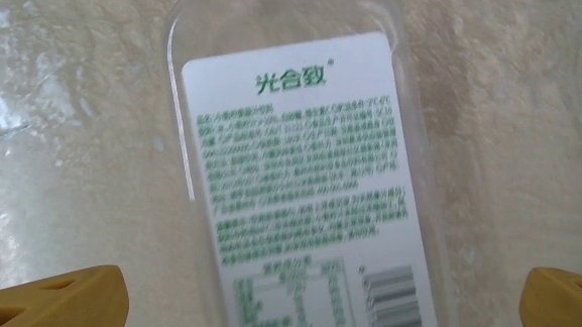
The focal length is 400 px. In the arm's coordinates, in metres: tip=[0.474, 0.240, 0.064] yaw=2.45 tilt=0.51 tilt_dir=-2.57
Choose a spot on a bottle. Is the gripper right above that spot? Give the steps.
Bottle: pixel (293, 73)
Where the gripper would land: (319, 277)
Error right in the picture ≈ -0.007 m
Error up in the picture ≈ 0.051 m
Picture right, in the arm's axes = (cos(yaw), sin(yaw)) = (cos(2.45), sin(2.45)) = (-0.770, 0.638)
Picture up, in the arm's axes = (-sin(yaw), cos(yaw)) = (-0.638, -0.770)
Move = error right · picture right + error up · picture up = -0.007 · (-0.770, 0.638) + 0.051 · (-0.638, -0.770) = (-0.027, -0.044) m
Target = tip + move = (0.474, 0.240) + (-0.027, -0.044) = (0.447, 0.196) m
Distance to move = √((-0.027)² + (-0.044)²) = 0.052 m
Lined up (within 0.02 m)? 0.052 ≥ 0.02, so no
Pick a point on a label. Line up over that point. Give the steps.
Label: pixel (297, 123)
Where the gripper would land: (319, 277)
Error right in the picture ≈ -0.006 m
Error up in the picture ≈ 0.039 m
Picture right, in the arm's axes = (cos(yaw), sin(yaw)) = (cos(2.45), sin(2.45)) = (-0.770, 0.638)
Picture up, in the arm's axes = (-sin(yaw), cos(yaw)) = (-0.638, -0.770)
Move = error right · picture right + error up · picture up = -0.006 · (-0.770, 0.638) + 0.039 · (-0.638, -0.770) = (-0.020, -0.034) m
Target = tip + move = (0.474, 0.240) + (-0.020, -0.034) = (0.454, 0.206) m
Distance to move = √((-0.020)² + (-0.034)²) = 0.039 m
Already lined up (within 0.02 m)? 0.039 ≥ 0.02, so no
